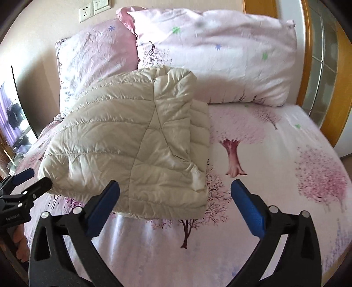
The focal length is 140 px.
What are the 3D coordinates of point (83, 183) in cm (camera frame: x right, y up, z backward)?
(-9.8, -4.2, -11.7)

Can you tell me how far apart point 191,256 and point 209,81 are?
1.222 feet

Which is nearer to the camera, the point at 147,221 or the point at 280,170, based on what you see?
the point at 147,221

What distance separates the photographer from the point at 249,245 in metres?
0.110

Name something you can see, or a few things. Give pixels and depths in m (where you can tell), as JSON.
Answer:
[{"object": "bed", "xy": [286, 176], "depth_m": 0.174}, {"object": "wall socket", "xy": [86, 12]}]

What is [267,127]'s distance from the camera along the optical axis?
0.284m

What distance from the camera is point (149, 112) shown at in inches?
7.10

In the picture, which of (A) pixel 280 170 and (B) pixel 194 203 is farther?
(A) pixel 280 170

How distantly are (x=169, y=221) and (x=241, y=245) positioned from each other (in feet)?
0.318

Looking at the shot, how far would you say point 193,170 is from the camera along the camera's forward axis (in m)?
0.144

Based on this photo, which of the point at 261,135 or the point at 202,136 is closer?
the point at 202,136

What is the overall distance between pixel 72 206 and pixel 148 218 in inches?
6.19

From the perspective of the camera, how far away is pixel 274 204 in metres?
0.143

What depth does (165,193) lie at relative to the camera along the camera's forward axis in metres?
0.124

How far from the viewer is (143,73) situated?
0.218 m

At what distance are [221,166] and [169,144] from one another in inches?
4.15

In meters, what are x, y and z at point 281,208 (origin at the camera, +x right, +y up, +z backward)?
(0.157, -0.094, -0.134)

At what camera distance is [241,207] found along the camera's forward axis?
0.279 ft
